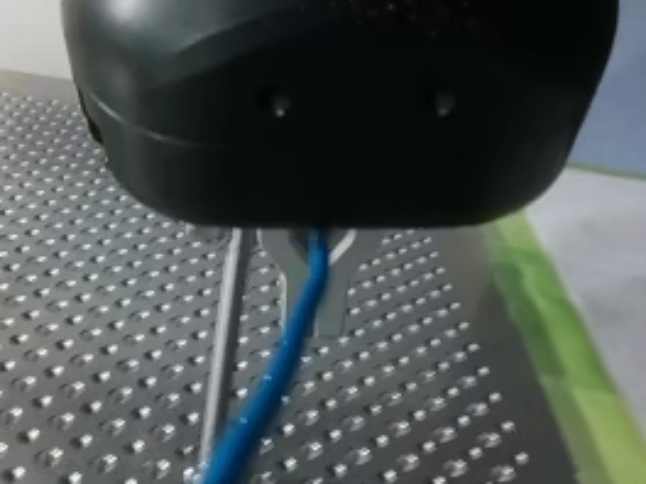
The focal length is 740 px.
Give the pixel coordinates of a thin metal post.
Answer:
(226, 333)

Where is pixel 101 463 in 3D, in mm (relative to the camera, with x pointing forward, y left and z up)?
(269, 83, -83)

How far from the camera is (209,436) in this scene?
262mm

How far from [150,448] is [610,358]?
10.10 inches

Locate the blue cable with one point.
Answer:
(258,419)

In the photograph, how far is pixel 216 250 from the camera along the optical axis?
0.429m

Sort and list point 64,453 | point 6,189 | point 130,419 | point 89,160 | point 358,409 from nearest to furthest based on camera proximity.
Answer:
point 64,453 → point 130,419 → point 358,409 → point 6,189 → point 89,160

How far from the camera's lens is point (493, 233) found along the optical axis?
52.8cm

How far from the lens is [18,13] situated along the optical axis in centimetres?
103.1

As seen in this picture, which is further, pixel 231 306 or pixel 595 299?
pixel 595 299

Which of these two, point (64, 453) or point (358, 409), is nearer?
point (64, 453)

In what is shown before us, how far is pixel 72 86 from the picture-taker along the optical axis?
64.0 centimetres

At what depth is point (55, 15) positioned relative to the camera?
1.037 meters

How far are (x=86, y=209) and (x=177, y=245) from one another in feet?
0.220

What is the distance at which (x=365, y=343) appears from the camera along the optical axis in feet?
1.228

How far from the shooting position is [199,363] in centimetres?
33.6

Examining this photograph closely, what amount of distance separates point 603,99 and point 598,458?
0.576 m

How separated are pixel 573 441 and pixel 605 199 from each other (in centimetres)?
35.3

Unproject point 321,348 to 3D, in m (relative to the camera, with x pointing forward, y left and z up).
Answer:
(0.363, 0.001, -0.052)
